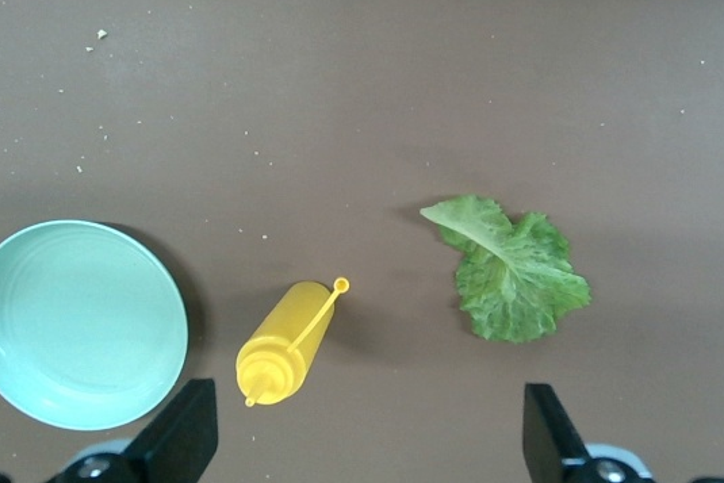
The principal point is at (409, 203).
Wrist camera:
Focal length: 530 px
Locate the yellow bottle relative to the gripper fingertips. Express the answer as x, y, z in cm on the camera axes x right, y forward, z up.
[-7.7, 17.9, -4.3]
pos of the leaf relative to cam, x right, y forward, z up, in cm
[9.8, 46.8, -7.1]
